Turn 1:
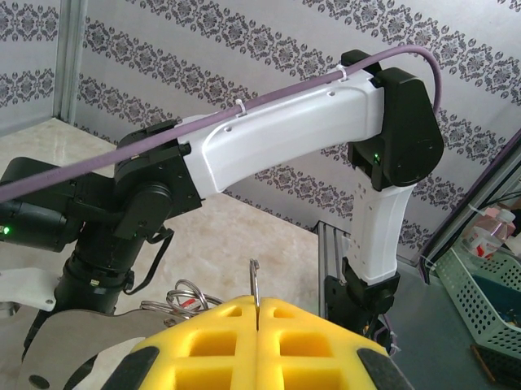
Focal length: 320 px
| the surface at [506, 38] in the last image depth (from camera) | 60.7 cm |
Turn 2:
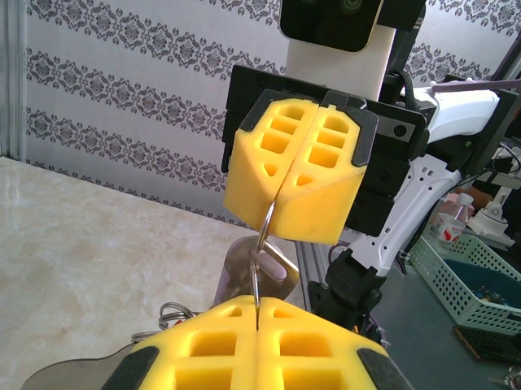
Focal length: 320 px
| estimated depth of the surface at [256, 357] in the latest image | 6.2 cm |
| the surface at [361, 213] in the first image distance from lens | 40.6 cm |
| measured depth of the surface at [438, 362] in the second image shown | 57.7 cm |
